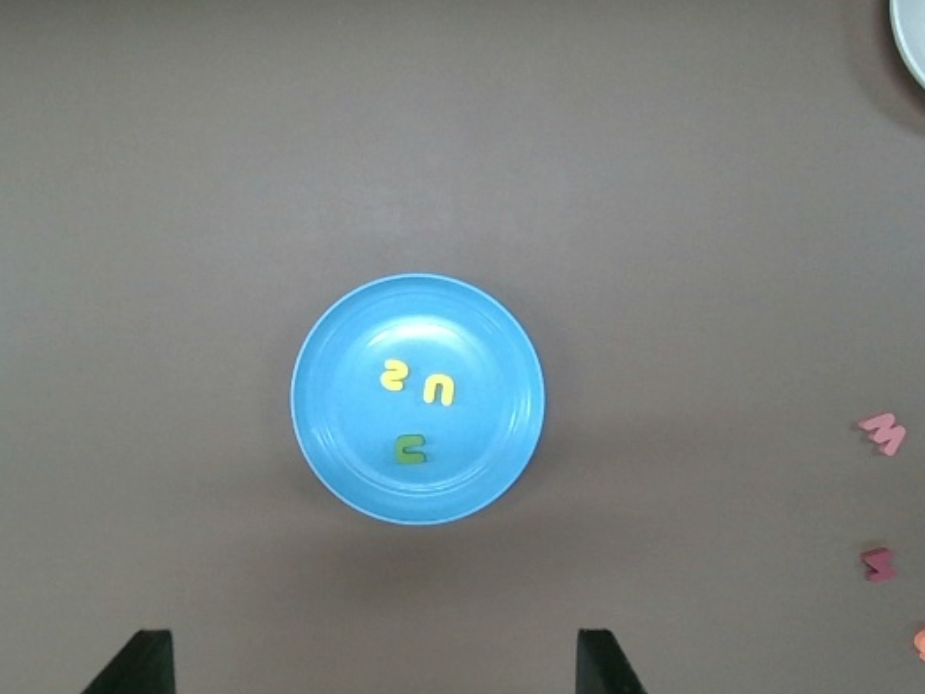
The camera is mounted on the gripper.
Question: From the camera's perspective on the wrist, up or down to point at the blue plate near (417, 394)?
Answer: up

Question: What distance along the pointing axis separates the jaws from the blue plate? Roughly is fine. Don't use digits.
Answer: thirty-nine centimetres

